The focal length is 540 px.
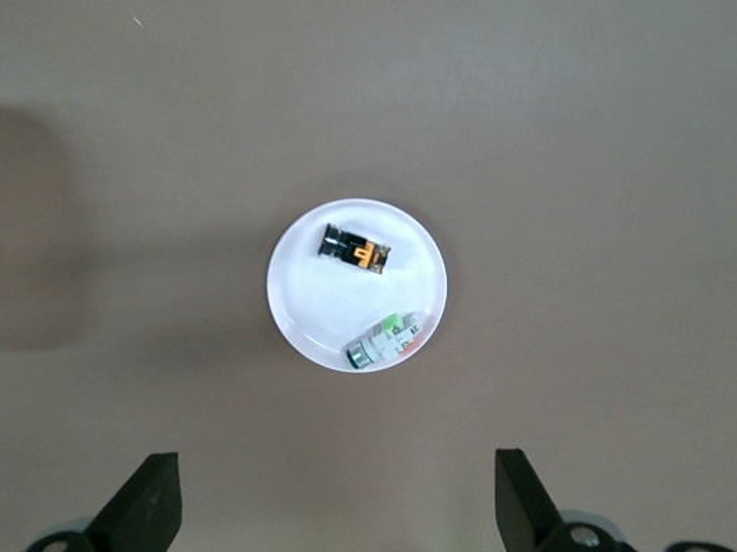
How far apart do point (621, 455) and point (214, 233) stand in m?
0.523

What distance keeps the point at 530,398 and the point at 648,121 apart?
1.044 feet

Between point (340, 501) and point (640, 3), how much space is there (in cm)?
61.9

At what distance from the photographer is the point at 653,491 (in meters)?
0.632

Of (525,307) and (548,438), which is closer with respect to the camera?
(525,307)

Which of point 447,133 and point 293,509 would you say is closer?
point 447,133

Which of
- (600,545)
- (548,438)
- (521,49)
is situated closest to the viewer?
(600,545)

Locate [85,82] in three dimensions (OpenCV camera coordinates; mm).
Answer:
(-280, -192, 525)

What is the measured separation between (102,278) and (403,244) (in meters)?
0.323

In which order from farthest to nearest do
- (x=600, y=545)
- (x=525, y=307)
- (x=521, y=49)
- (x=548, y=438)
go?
(x=548, y=438) → (x=525, y=307) → (x=521, y=49) → (x=600, y=545)

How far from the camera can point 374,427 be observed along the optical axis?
2.013 ft

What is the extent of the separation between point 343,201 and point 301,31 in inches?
6.65

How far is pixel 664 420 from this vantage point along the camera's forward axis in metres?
0.610

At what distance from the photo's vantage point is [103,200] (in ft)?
1.816

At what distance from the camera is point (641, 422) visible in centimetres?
61.0

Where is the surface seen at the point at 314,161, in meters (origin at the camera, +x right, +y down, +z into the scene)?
(-0.055, -0.116, 0.544)

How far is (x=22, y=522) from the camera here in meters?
0.645

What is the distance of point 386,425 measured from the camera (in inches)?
24.14

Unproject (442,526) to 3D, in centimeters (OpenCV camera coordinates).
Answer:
(8.8, 29.9, 64.4)

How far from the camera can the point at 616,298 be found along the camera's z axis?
0.575 metres

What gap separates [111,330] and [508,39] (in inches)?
20.18

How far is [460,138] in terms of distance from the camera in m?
0.536

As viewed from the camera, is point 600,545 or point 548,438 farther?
point 548,438
